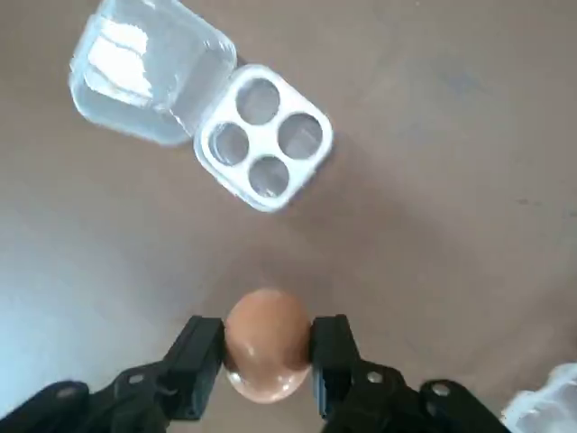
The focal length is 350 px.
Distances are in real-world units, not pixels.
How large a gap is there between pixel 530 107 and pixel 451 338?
0.23 metres

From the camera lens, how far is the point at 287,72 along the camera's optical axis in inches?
12.41

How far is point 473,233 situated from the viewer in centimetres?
32.4

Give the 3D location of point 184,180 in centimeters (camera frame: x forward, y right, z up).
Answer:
(36.2, -11.1, 4.1)

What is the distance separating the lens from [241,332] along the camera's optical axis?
12.8cm

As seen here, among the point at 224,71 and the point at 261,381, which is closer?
the point at 261,381

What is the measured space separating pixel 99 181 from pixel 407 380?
1.318 feet

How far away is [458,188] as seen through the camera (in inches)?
12.44

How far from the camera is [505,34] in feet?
0.91

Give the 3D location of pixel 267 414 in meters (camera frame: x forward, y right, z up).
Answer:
(0.427, -0.029, -0.239)

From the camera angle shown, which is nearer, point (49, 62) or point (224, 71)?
point (224, 71)

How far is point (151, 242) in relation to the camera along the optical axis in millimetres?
390

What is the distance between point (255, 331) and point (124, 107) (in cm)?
22.5

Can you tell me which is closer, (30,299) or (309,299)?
(309,299)

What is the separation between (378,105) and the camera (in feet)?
1.01

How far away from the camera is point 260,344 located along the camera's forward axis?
0.412ft

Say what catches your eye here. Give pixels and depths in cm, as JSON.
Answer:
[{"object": "orange-brown egg", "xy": [268, 343], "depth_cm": 12.6}]

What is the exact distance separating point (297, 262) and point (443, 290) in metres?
0.15
